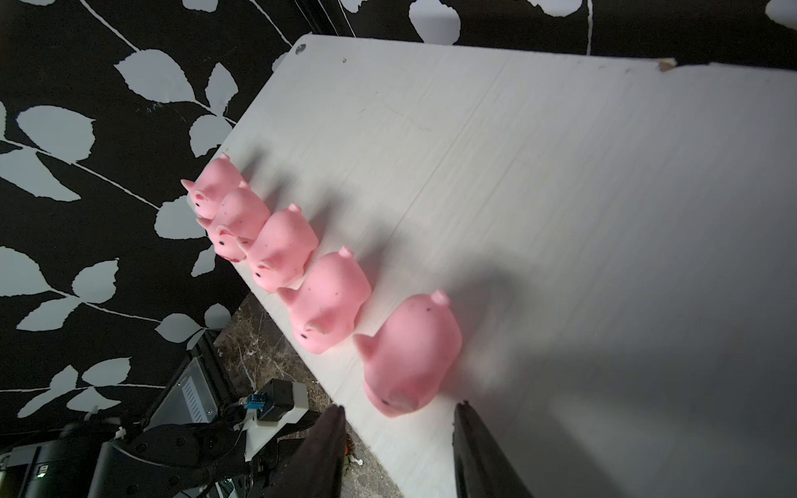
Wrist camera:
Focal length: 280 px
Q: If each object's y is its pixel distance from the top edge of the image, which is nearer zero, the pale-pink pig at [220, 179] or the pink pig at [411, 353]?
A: the pale-pink pig
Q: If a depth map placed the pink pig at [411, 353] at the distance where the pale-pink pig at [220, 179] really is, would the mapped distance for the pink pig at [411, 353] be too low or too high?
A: too high
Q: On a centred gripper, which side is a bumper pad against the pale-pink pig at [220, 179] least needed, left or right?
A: right
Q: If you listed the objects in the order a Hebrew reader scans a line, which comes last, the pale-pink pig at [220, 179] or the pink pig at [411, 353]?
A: the pale-pink pig
